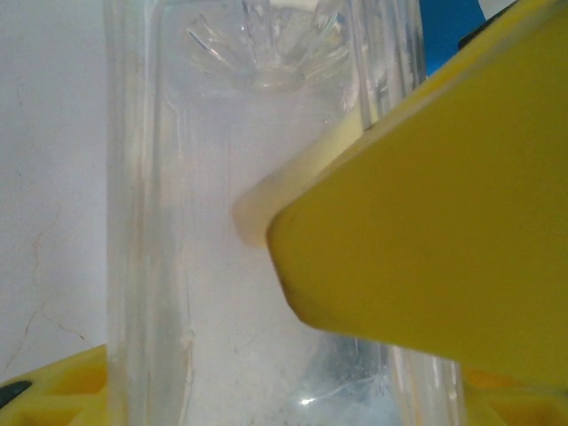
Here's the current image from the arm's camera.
Query: Please tell me the depth of the spot at <4, 142> as seen from the camera.
Result: Around 0.262 m.
Query: Find the distance between the spot at <42, 91> and the camera.
Result: Around 0.291 m.
Query: Determine the distance from the spot at <82, 145> to the spot at <86, 221>.
Result: Around 0.068 m.
Query: If I'm looking through this camera, how far away is the spot at <82, 145>?
Result: Around 0.297 m.
